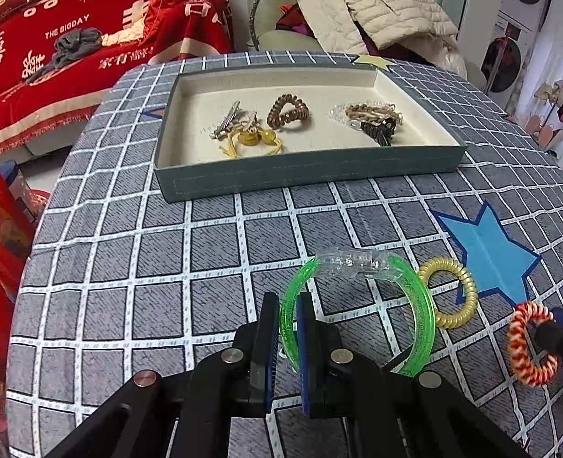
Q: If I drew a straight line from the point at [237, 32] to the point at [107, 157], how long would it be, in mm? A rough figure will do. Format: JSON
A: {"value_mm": 1570}
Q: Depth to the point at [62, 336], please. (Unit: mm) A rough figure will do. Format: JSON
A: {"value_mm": 137}
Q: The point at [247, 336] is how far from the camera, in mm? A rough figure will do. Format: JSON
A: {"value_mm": 92}
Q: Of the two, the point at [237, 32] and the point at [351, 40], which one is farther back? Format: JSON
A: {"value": "point at [237, 32]"}
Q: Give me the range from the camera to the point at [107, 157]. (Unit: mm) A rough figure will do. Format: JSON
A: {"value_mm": 250}
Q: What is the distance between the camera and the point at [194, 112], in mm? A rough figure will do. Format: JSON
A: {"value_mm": 302}
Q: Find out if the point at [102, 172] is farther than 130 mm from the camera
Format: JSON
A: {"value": true}
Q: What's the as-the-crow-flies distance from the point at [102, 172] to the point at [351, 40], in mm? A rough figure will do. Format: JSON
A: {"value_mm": 722}
